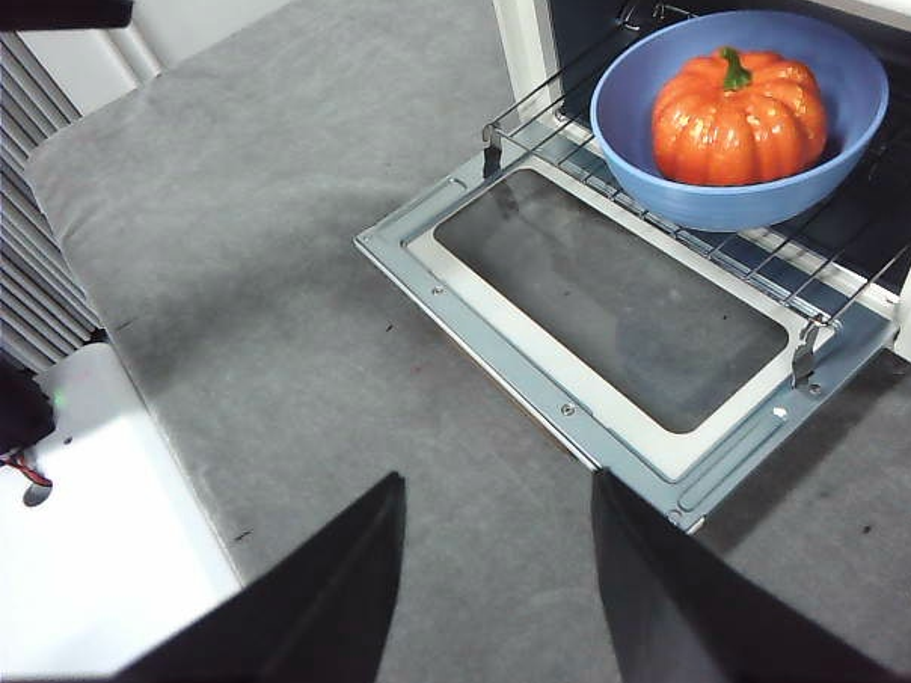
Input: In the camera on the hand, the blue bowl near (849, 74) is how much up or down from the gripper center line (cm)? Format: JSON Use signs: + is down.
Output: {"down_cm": -6.8}
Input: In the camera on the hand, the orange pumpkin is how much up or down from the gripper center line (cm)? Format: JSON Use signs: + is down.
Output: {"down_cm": -4.9}
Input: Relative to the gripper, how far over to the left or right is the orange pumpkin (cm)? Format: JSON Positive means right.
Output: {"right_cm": 11.2}
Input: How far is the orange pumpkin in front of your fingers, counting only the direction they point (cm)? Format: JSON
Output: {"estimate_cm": 22.2}
